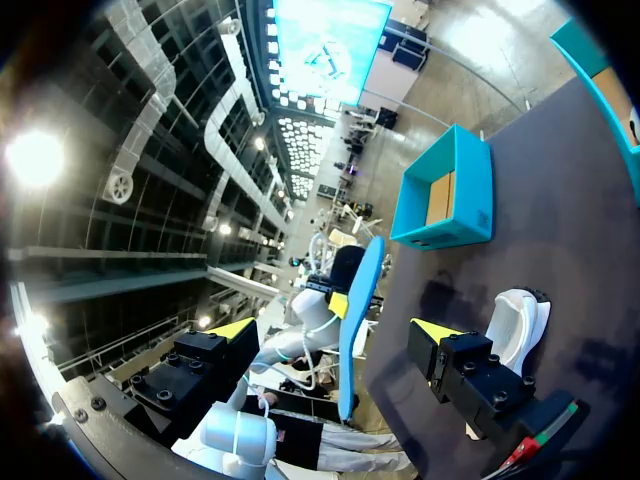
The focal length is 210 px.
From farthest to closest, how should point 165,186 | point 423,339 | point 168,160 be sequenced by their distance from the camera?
point 165,186 → point 168,160 → point 423,339

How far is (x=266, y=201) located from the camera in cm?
742.3

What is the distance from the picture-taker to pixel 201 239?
19.763 feet

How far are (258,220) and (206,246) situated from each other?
2174 millimetres

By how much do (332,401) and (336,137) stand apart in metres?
7.433

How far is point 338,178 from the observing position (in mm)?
7088

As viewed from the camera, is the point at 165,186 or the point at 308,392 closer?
the point at 308,392

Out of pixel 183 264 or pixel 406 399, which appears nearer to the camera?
pixel 406 399

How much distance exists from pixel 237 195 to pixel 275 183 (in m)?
1.498

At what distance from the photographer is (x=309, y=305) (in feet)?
1.643

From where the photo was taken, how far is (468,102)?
1.672 metres

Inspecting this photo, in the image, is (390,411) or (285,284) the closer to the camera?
(390,411)

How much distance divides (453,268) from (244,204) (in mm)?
7833

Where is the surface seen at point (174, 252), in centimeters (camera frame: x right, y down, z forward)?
(-467.6, 19.0, 488.6)

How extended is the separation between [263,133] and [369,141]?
3.830 metres

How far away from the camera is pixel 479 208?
41.6cm

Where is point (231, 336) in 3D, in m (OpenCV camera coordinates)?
(-0.047, 0.041, 0.082)

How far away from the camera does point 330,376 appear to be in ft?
12.040

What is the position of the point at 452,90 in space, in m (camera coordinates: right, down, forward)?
(1.704, -2.239, 2.049)

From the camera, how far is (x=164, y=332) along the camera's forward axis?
429.1 cm

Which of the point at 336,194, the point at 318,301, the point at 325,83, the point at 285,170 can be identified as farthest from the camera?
the point at 285,170

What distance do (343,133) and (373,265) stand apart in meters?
7.495

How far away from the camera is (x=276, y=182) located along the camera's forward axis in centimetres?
736.1
